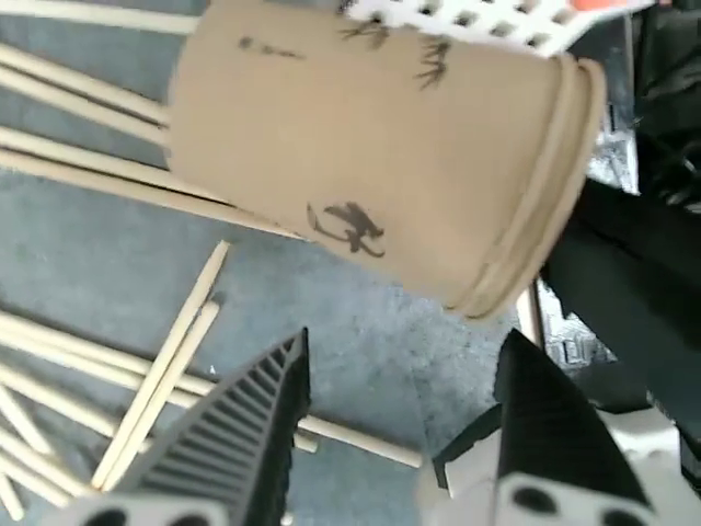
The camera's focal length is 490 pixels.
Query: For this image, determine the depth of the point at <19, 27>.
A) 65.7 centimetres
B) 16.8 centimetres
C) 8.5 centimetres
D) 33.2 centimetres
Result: B) 16.8 centimetres
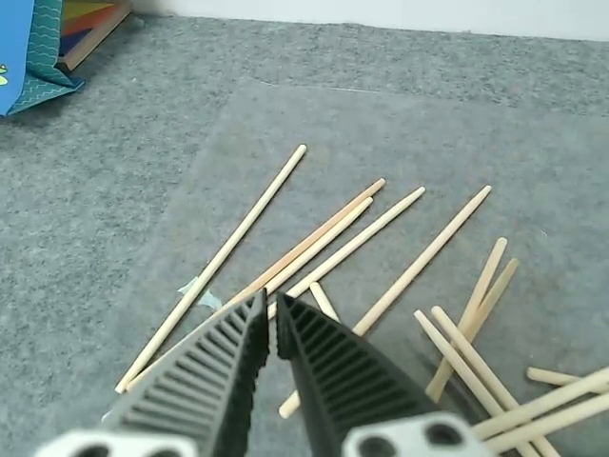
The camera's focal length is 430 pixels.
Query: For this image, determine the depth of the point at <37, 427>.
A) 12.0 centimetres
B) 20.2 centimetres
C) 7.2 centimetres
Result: B) 20.2 centimetres
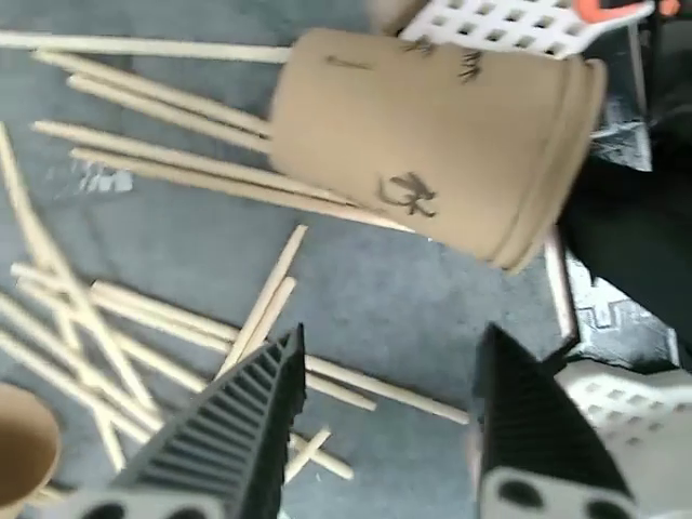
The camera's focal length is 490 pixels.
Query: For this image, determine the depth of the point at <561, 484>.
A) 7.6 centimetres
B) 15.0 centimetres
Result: A) 7.6 centimetres
